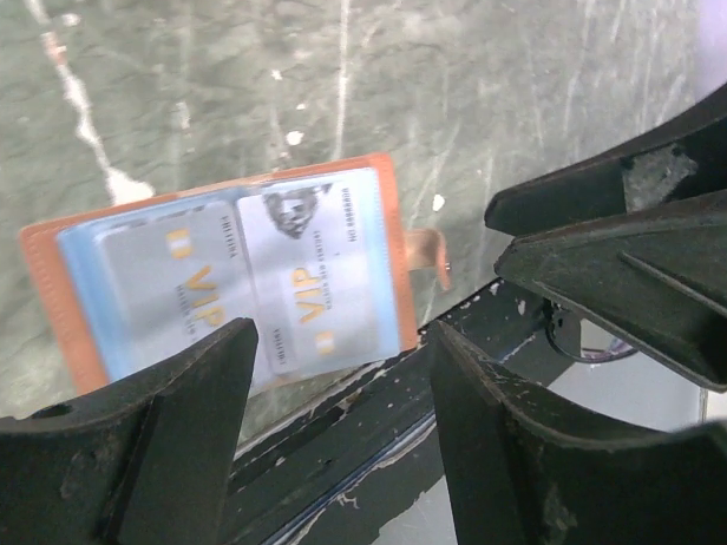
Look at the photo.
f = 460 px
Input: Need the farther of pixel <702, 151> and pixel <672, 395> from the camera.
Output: Pixel <672, 395>
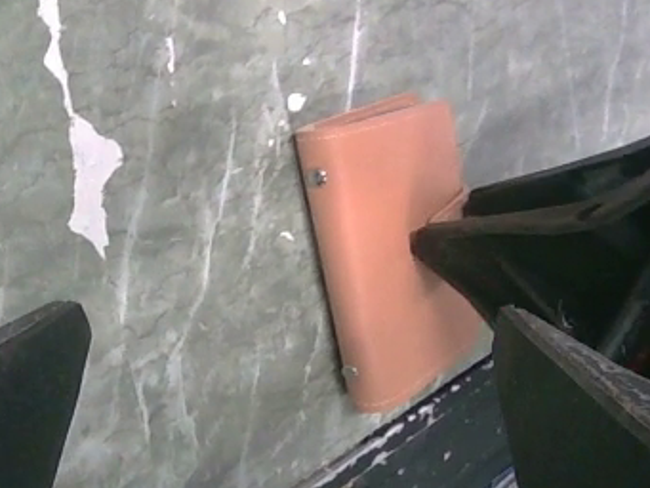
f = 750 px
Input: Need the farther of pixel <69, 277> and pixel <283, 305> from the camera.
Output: Pixel <283, 305>
